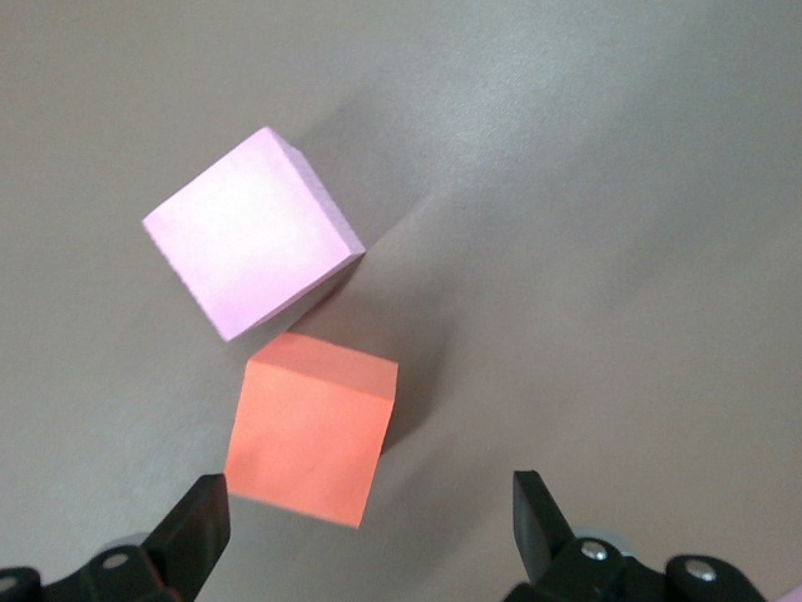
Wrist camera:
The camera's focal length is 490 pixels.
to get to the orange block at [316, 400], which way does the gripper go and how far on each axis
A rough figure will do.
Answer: Left 2cm; up 2cm; forward 3cm
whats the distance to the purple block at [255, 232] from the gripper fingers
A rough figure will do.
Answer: 10cm
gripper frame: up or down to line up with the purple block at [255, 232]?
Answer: Up
